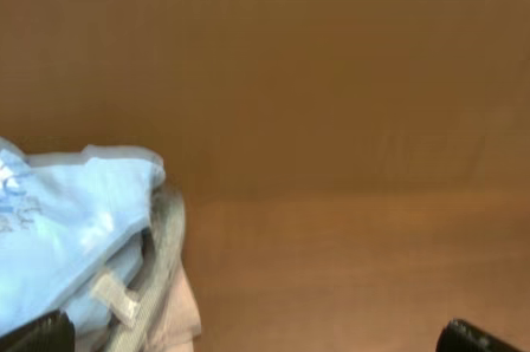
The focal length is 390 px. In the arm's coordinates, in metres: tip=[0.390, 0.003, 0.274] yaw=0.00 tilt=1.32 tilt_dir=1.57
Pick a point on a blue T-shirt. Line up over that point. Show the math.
Blue T-shirt: at (11, 245)
Where the gripper would land: below the image
Gap right in the image ≈ -0.190 m
Gap up in the image ≈ 0.150 m
Image right, in the arm's axes = (cos(yaw), sin(yaw)) = (cos(0.00), sin(0.00)) = (1.000, 0.000)
Image up, in the arm's axes = (-sin(yaw), cos(yaw)) = (0.000, 1.000)
Move = gap right · image right + gap up · image up = -0.190 · (1.000, 0.000) + 0.150 · (0.000, 1.000) = (-0.190, 0.150) m
Target = tip + move = (0.390, 0.003) + (-0.190, 0.150) = (0.200, 0.153) m
Length of the move = √((-0.190)² + 0.150²) = 0.242 m
Lined up to begin with (within 0.02 m)? 0.242 ≥ 0.02, so no
